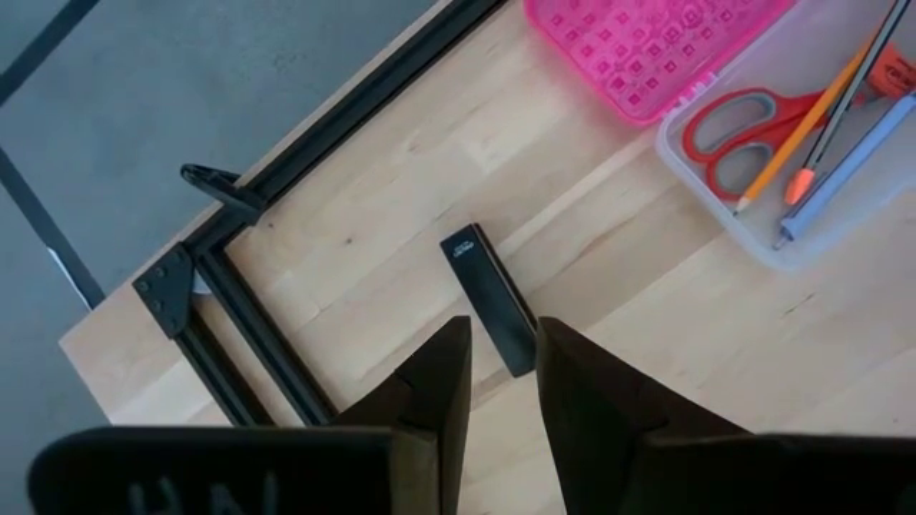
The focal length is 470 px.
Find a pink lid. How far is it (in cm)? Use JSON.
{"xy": [644, 45], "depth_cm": 34.7}
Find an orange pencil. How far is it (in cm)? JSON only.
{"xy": [845, 77], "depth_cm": 32.2}
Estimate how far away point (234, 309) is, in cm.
39.0
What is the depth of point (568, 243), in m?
0.365
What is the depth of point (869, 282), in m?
0.329
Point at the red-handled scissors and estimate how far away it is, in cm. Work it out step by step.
Pixel: (762, 136)
Edges: (715, 100), (775, 149)
Size in pixels = √((775 − 715)² + (149 − 100)²) = 77 px
Actual size ≈ 5.6 cm
Distance from the camera = focal length × actual size ÷ size in pixels = 470 × 5.6 ÷ 77 = 34.2 cm
